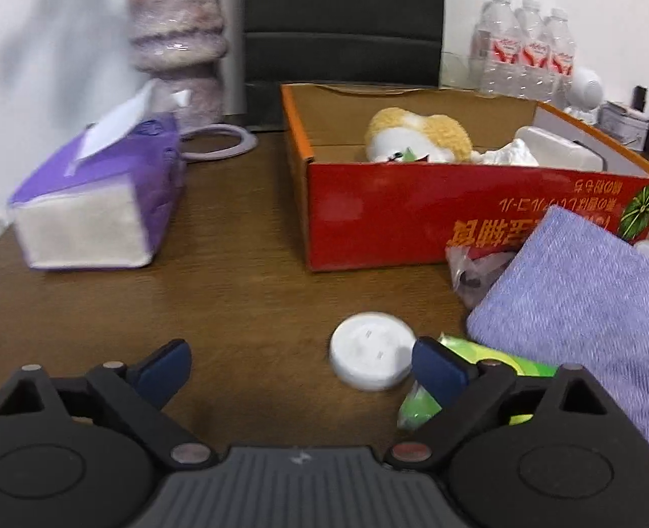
Let me know the depth of the spot at pixel (620,313).

I'd say 14.6 centimetres.

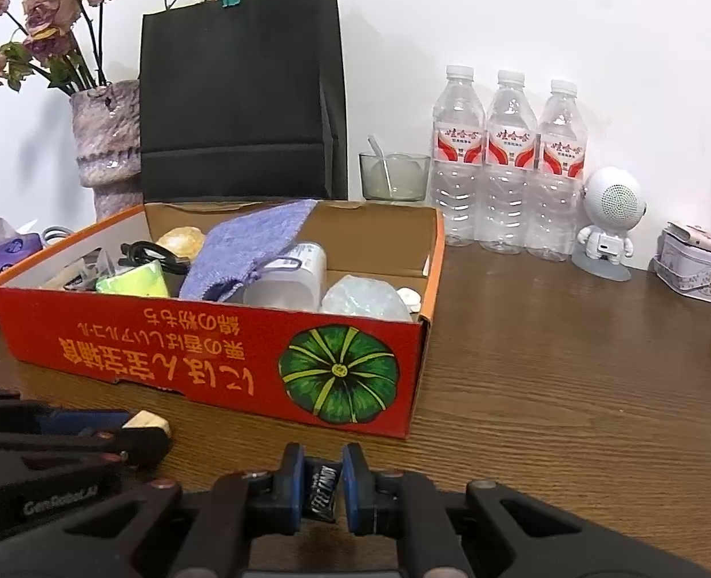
Let me know the depth of the spot at pixel (522,32).

I'd say 44.0 centimetres.

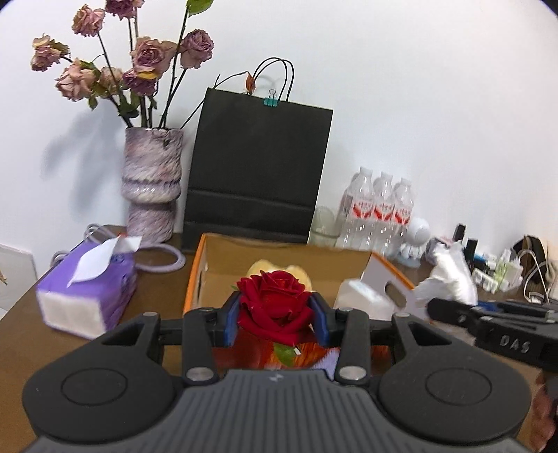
Let me know the depth of the spot at pixel (336,335).

I'd say 10.0 centimetres.

